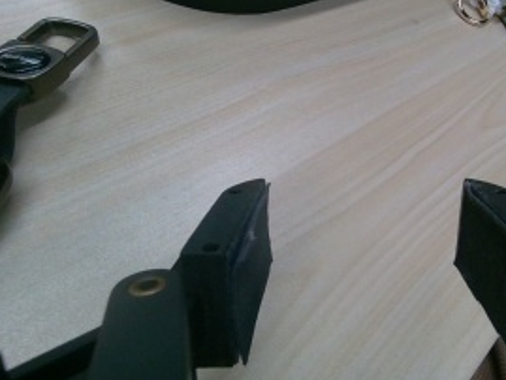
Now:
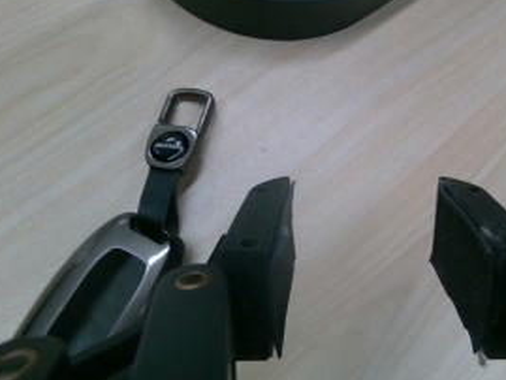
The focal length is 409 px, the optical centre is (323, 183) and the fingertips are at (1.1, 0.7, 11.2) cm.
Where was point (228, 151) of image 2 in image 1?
[105, 93]
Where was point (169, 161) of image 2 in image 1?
[16, 73]
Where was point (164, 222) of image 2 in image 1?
out of view
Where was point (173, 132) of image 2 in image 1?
[34, 49]
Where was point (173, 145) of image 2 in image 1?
[28, 59]
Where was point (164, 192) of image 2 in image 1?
out of view
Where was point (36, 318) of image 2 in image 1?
out of view
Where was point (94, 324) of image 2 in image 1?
out of view
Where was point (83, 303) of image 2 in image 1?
out of view
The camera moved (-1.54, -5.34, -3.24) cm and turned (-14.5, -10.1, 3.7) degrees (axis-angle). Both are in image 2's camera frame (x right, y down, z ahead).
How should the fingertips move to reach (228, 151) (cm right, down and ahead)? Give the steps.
In image 1: (105, 93)
Lens distortion: small
Corrected for the turn = (105, 93) rotated by (14.5, 10.1, -3.7) degrees = (168, 0)
Parallax in y = 0 - 151 = -151 px
Pixels from centre = 0 - 183 = -183 px
Depth = (focal length * move down - pixels from centre * move ahead) / parallax = (409 * (-5.34) - (-183) * (-3.24)) / (-151) = (-2184.06 - 592.92) / (-151) = -2776.98 / (-151) = 18.4 cm
Right of the camera = (x - centre x) * depth / focal length = (228 - 323) * 18.4 / 409 = -4.3 cm
Down from the camera = (y - centre y) * depth / focal length = (151 - 183) * 18.4 / 409 = -1.4 cm
From the fingertips = (right, down, depth) - fingertips = (-4.3, -1.4, 18.4) - (1.1, 0.7, 11.2) = (-5.4, -2.1, 7.2) cm
Between the fingers? no
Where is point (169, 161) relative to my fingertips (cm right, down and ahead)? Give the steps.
In image 1: (16, 73)
Lens distortion: small
Corrected for the turn = (16, 73) rotated by (14.5, 10.1, -3.7) degrees = (85, -10)
Parallax in y = -10 - 161 = -171 px
Pixels from centre = -10 - 183 = -193 px
Depth = (focal length * move down - pixels from centre * move ahead) / parallax = (409 * (-5.34) - (-193) * (-3.24)) / (-171) = (-2184.06 - 625.32) / (-171) = -2809.38 / (-171) = 16.4 cm
Right of the camera = (x - centre x) * depth / focal length = (169 - 323) * 16.4 / 409 = -6.2 cm
Down from the camera = (y - centre y) * depth / focal length = (161 - 183) * 16.4 / 409 = -0.9 cm
From the fingertips = (right, down, depth) - fingertips = (-6.2, -0.9, 16.4) - (1.1, 0.7, 11.2) = (-7.3, -1.6, 5.2) cm
Between the fingers? no
